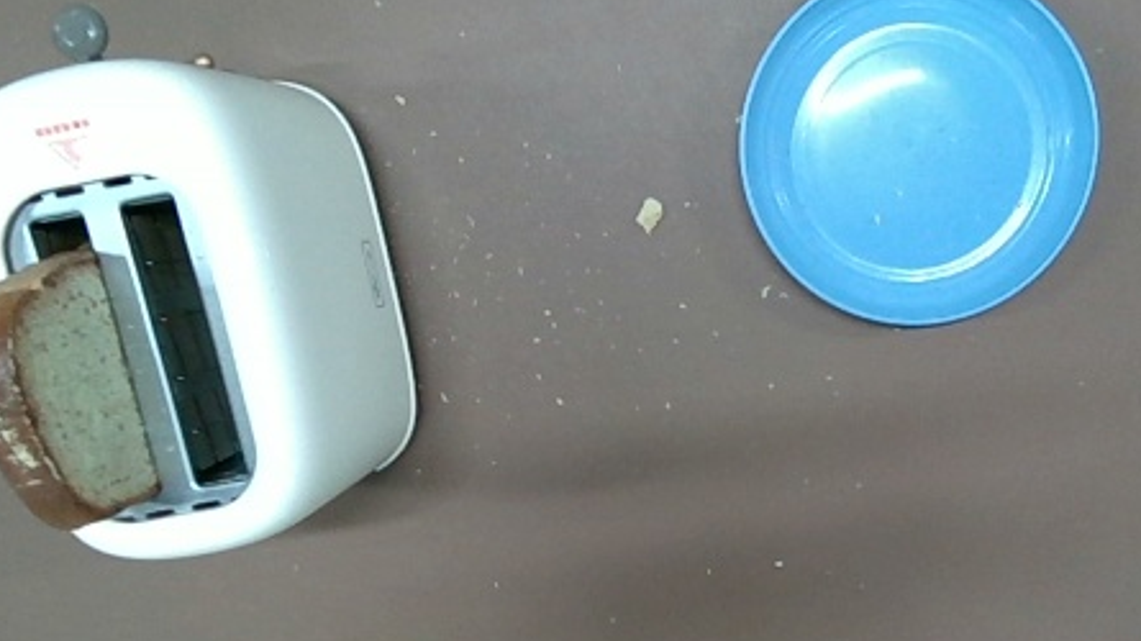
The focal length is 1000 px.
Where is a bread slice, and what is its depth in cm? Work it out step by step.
Location: (42, 349)
Edges: (17, 275), (90, 520)
Size in the image = sqrt((90 - 17)^2 + (520 - 275)^2) = 256 px
Actual size: about 10.1 cm
Distance from the camera = focal length * actual size / size in the image = 1000 * 10.1 / 256 = 39.5 cm
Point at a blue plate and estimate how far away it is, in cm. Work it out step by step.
Location: (919, 129)
Edges: (742, 142), (1098, 142)
Size in the image = 1098 - 742 = 356 px
Actual size: about 19.8 cm
Distance from the camera = focal length * actual size / size in the image = 1000 * 19.8 / 356 = 55.6 cm
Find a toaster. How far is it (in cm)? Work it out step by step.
Location: (219, 193)
Edges: (131, 61), (250, 538)
Size in the image = sqrt((250 - 131)^2 + (538 - 61)^2) = 492 px
Actual size: about 21.4 cm
Distance from the camera = focal length * actual size / size in the image = 1000 * 21.4 / 492 = 43.5 cm
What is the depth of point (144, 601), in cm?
62.9
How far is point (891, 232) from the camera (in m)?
0.575
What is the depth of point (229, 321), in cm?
43.0
